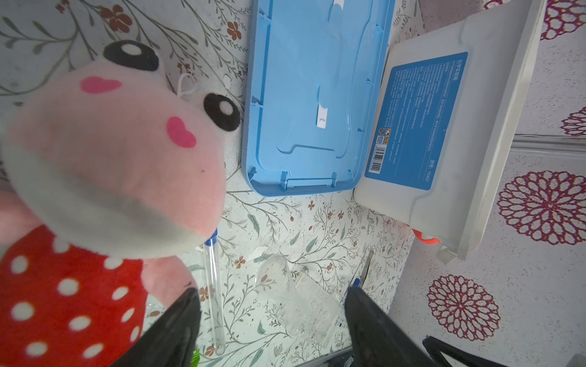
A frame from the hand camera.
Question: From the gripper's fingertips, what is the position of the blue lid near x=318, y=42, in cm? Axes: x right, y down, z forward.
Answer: [5.4, -21.0, 15.6]

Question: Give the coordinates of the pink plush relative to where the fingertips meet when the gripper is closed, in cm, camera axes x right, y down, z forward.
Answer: [-6.8, -6.3, -0.7]

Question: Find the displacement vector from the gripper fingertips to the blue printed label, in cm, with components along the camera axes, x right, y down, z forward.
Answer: [22.8, -19.1, 21.6]

